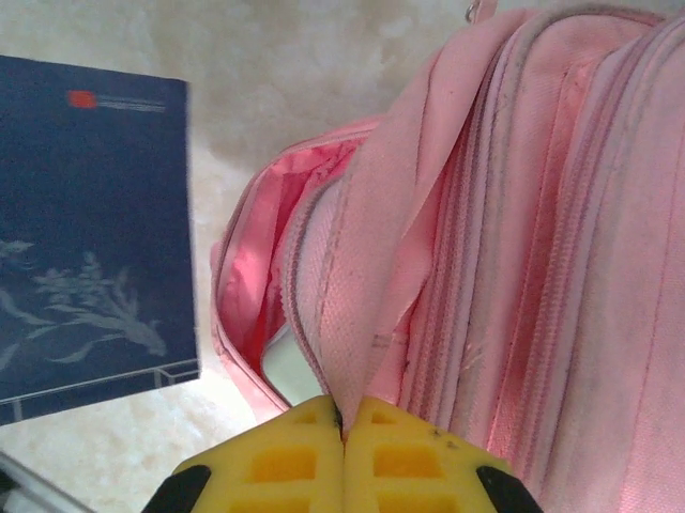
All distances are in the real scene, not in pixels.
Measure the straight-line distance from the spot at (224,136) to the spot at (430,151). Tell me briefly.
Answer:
I get 29.3 cm.
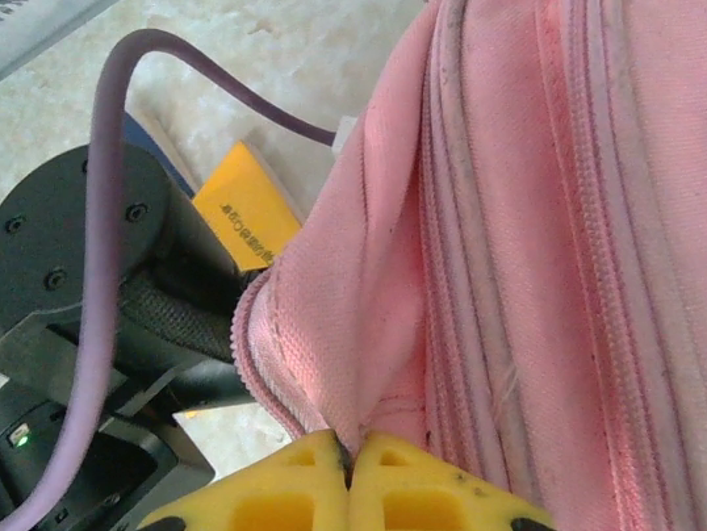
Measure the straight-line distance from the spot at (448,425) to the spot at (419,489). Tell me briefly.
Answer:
I get 4.5 cm.
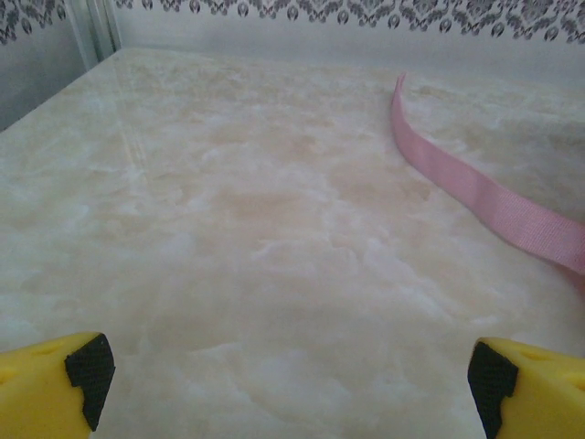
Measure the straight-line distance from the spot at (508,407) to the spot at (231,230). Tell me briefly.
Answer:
I get 16.4 cm.
